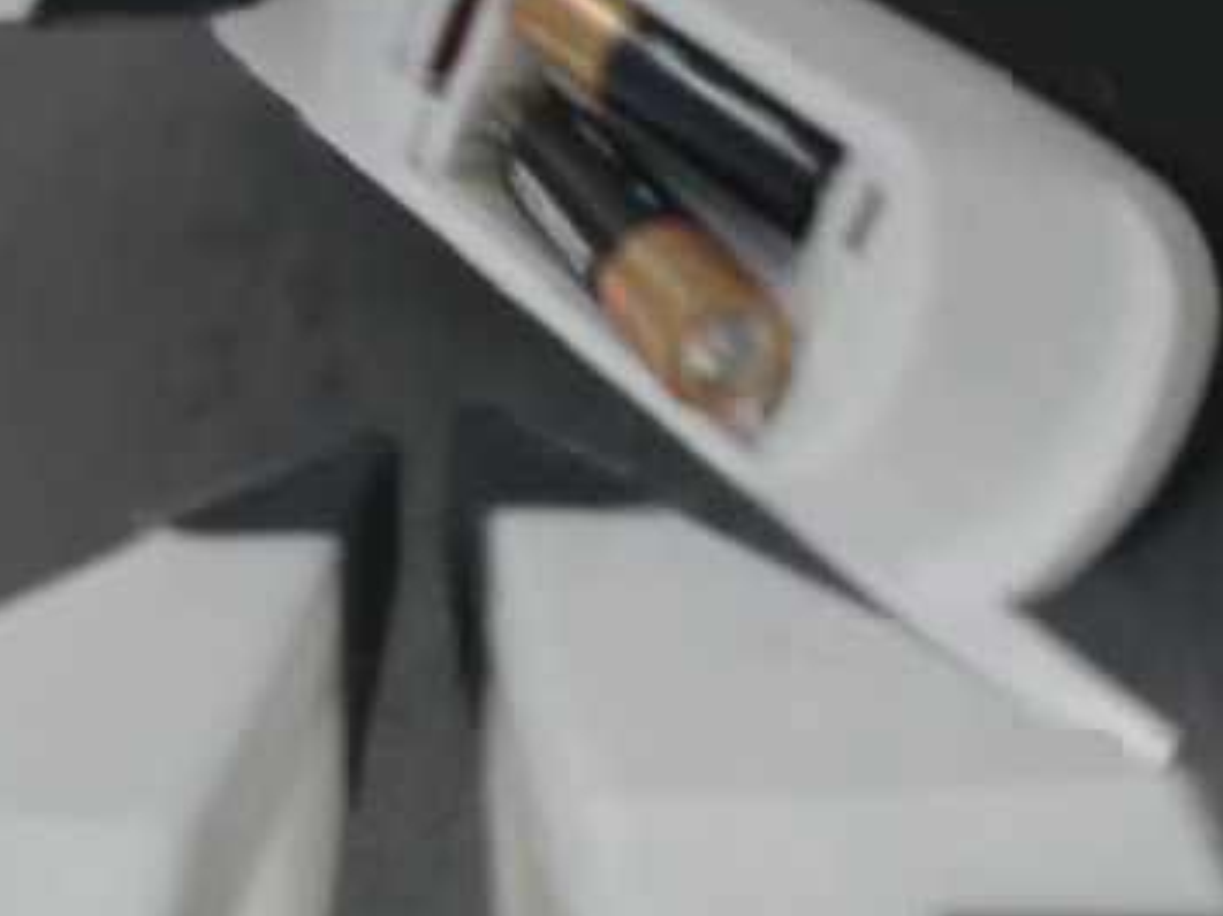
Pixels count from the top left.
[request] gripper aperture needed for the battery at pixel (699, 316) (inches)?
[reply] 0.5 inches
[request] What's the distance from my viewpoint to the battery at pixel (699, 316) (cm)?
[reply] 21.7 centimeters
